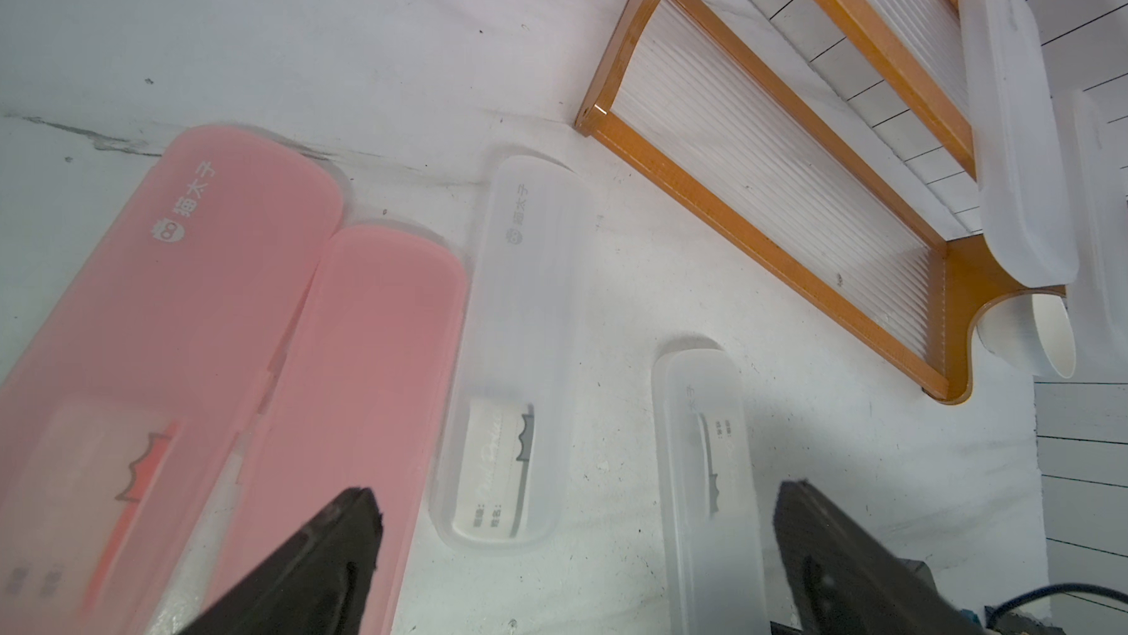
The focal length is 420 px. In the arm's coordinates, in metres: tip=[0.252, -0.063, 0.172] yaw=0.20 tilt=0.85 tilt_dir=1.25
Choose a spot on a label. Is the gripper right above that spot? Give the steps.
Label: pixel (491, 489)
Where the gripper would land: (420, 430)
Error right in the image ≈ 0.042 m
Error up in the image ≈ -0.032 m
Image right, in the arm's axes = (cos(yaw), sin(yaw)) = (cos(0.20), sin(0.20)) = (0.980, 0.199)
Image up, in the arm's axes = (-sin(yaw), cos(yaw)) = (-0.199, 0.980)
Move = error right * image right + error up * image up = 0.042 * (0.980, 0.199) + (-0.032) * (-0.199, 0.980) = (0.048, -0.023) m
New position = tip + move = (0.252, -0.063) + (0.048, -0.023) = (0.300, -0.086) m
Distance to move = sqrt(0.048^2 + (-0.023)^2) = 0.053 m
Lined up (within 0.02 m)? 0.053 >= 0.02, so no
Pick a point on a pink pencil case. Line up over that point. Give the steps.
Pink pencil case: pixel (349, 424)
Where the gripper would land: (420, 430)
Error right in the image ≈ -0.034 m
Error up in the image ≈ 0.005 m
Image right, in the arm's axes = (cos(yaw), sin(yaw)) = (cos(0.20), sin(0.20)) = (0.980, 0.199)
Image up, in the arm's axes = (-sin(yaw), cos(yaw)) = (-0.199, 0.980)
Move = error right * image right + error up * image up = -0.034 * (0.980, 0.199) + 0.005 * (-0.199, 0.980) = (-0.034, -0.002) m
New position = tip + move = (0.252, -0.063) + (-0.034, -0.002) = (0.218, -0.065) m
Distance to move = sqrt((-0.034)^2 + (-0.002)^2) = 0.034 m
Lined up before moving (within 0.02 m)? 0.034 >= 0.02, so no
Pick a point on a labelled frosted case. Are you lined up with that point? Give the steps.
Labelled frosted case: pixel (504, 447)
Where the gripper would land: (420, 430)
Error right in the image ≈ 0.050 m
Error up in the image ≈ -0.012 m
Image right, in the arm's axes = (cos(yaw), sin(yaw)) = (cos(0.20), sin(0.20)) = (0.980, 0.199)
Image up, in the arm's axes = (-sin(yaw), cos(yaw)) = (-0.199, 0.980)
Move = error right * image right + error up * image up = 0.050 * (0.980, 0.199) + (-0.012) * (-0.199, 0.980) = (0.051, -0.002) m
New position = tip + move = (0.252, -0.063) + (0.051, -0.002) = (0.303, -0.065) m
Distance to move = sqrt(0.051^2 + (-0.002)^2) = 0.051 m
Lined up (within 0.02 m)? 0.051 >= 0.02, so no
